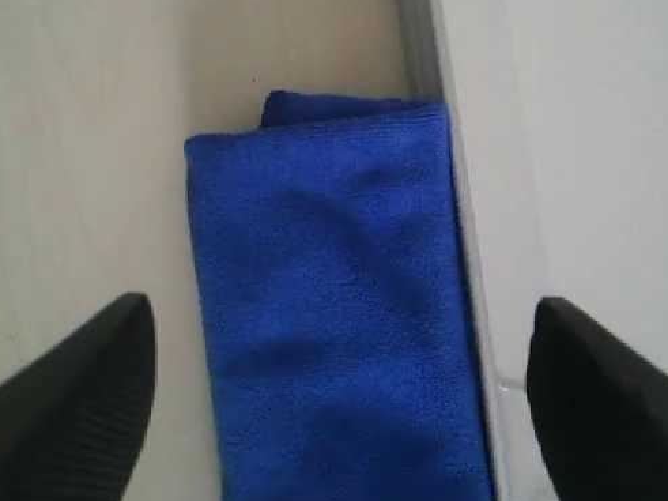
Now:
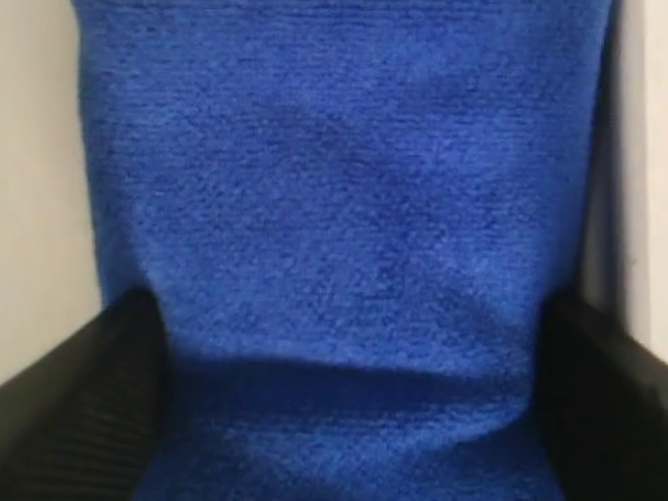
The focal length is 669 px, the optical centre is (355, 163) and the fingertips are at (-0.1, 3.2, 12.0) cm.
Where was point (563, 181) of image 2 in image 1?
[439, 216]
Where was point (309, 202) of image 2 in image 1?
[311, 236]
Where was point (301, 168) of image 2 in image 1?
[306, 219]
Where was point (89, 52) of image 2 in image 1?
[195, 174]
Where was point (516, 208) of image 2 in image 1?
[416, 232]
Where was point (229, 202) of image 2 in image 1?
[272, 240]
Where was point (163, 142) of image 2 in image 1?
[237, 214]
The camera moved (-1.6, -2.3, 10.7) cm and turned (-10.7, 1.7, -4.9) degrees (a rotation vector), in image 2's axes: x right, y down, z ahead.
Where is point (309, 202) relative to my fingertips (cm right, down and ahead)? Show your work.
In image 1: (311, 236)
Lens distortion: small
Without the rotation = (311, 236) rotated by (10.7, -1.7, 4.9) degrees = (290, 106)
Disparity in y = 106 - 202 = -96 px
Pixels from centre = 106 - 163 = -57 px
Depth = (focal length * move down - pixels from centre * move ahead) / disparity = (669 * (-2.3) - (-57) * 10.7) / (-96) = (-1538.7 - (-609.9)) / (-96) = -928.8 / (-96) = 9.7 cm
Right of the camera = (x - centre x) * depth / focal length = (309 - 355) * 9.7 / 669 = -0.7 cm
Down from the camera = (y - centre y) * depth / focal length = (202 - 163) * 9.7 / 669 = 0.6 cm
From the fingertips = (right, down, depth) - fingertips = (-0.7, 0.6, 9.7) - (-0.1, 3.2, 12.0) = (-0.6, -2.6, -2.3) cm
Between the fingers? no
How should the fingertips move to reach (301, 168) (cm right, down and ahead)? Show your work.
In image 1: (306, 219)
Lens distortion: small
Without the rotation = (306, 219) rotated by (10.7, -1.7, 4.9) degrees = (287, 89)
Disparity in y = 89 - 168 = -79 px
Pixels from centre = 89 - 163 = -74 px
Depth = (focal length * move down - pixels from centre * move ahead) / disparity = (669 * (-2.3) - (-74) * 10.7) / (-79) = (-1538.7 - (-791.8)) / (-79) = -746.9 / (-79) = 9.5 cm
Right of the camera = (x - centre x) * depth / focal length = (301 - 355) * 9.5 / 669 = -0.8 cm
Down from the camera = (y - centre y) * depth / focal length = (168 - 163) * 9.5 / 669 = 0.1 cm
From the fingertips = (right, down, depth) - fingertips = (-0.8, 0.1, 9.5) - (-0.1, 3.2, 12.0) = (-0.7, -3.1, -2.5) cm
Between the fingers? no
